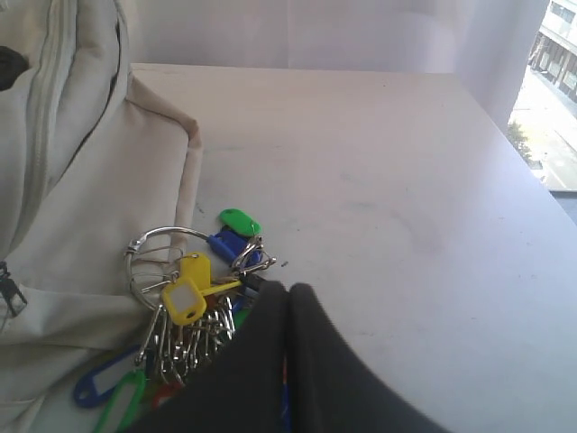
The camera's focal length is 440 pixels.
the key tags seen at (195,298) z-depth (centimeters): 27.7
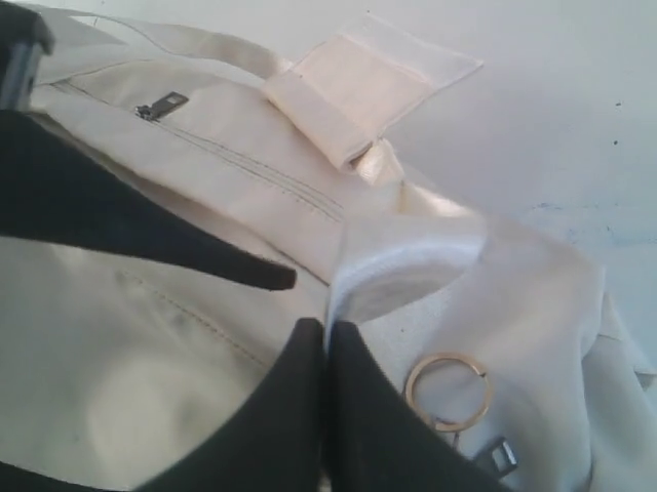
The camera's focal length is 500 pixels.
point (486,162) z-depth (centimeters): 31.4
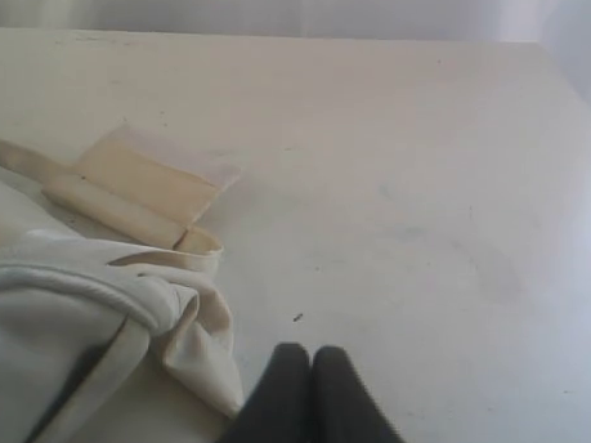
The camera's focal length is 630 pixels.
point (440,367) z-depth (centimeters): 32.3
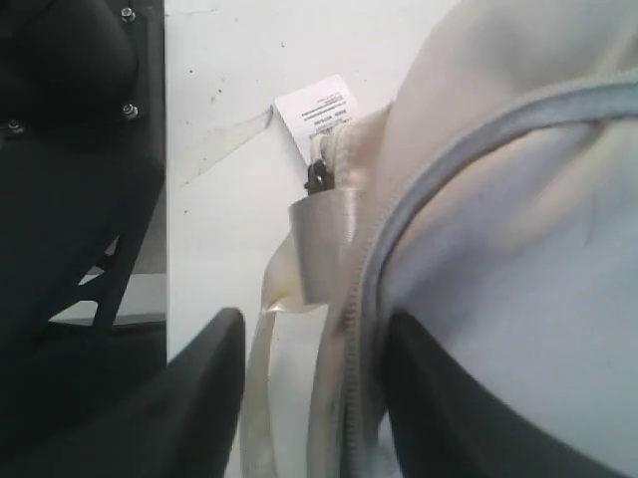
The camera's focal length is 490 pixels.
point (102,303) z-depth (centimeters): 41.7
